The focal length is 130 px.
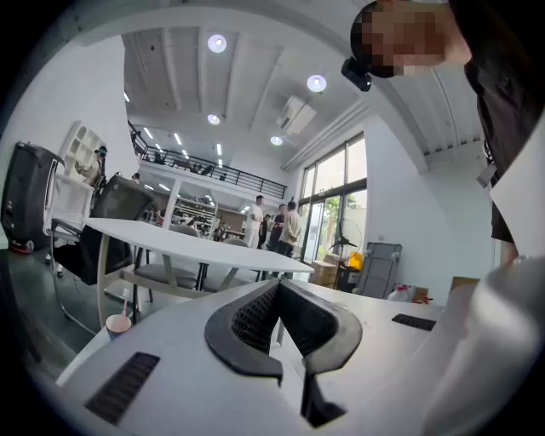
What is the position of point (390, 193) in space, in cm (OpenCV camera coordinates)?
(221.9, -46.1, 196.8)

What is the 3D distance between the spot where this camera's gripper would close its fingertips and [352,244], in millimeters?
2385

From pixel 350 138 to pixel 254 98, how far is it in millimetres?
3864

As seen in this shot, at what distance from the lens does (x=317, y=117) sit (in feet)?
12.897

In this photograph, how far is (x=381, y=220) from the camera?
2044 mm

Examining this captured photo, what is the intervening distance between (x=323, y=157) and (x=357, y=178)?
2200 mm

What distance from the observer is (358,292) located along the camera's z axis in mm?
1876

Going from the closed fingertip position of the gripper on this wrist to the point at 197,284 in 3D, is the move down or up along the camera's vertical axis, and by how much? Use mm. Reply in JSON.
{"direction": "down", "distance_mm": 419}

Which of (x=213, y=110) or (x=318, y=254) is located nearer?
(x=318, y=254)

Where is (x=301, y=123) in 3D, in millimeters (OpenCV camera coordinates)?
(956, -3456, 4079)

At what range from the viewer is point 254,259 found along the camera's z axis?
0.648 m

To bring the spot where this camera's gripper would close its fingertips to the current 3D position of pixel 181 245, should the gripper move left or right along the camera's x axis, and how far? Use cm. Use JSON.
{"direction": "left", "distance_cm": 44.5}

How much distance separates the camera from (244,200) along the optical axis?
6194 mm

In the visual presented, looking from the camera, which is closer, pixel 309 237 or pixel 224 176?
pixel 309 237

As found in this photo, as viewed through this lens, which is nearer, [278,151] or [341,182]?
[341,182]

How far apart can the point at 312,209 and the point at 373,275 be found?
3.334 metres

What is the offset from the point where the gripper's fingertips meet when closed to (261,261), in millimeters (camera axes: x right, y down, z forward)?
(-75, 168, 524)

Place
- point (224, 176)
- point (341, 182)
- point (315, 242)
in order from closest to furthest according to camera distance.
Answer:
1. point (341, 182)
2. point (315, 242)
3. point (224, 176)

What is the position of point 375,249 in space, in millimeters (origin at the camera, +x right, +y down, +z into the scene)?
(1785, 573, 1904)

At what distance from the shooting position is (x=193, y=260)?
41.8 cm

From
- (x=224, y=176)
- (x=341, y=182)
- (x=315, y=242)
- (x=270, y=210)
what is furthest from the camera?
(x=270, y=210)

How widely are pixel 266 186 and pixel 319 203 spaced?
111.33 inches

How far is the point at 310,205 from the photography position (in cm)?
487.5

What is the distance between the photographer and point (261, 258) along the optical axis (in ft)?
2.289

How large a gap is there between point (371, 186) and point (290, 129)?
372.2 cm

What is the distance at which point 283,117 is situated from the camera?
12.777ft

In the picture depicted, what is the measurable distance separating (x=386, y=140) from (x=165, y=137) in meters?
8.452
